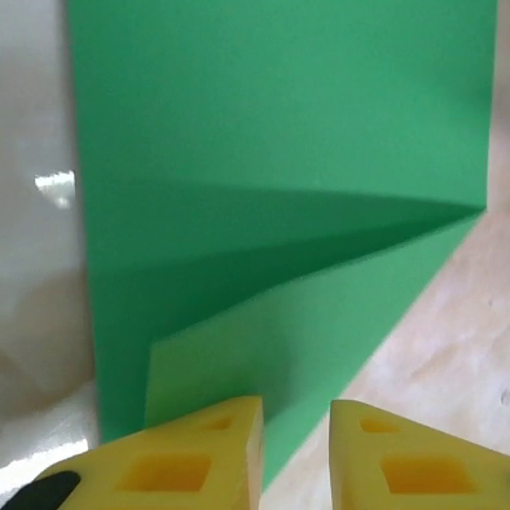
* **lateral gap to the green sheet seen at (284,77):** left 0.3 centimetres
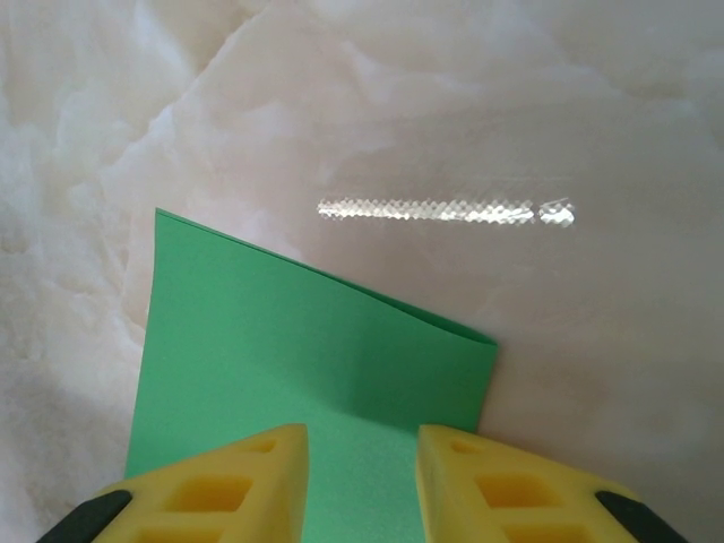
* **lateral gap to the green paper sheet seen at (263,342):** left 2.5 centimetres
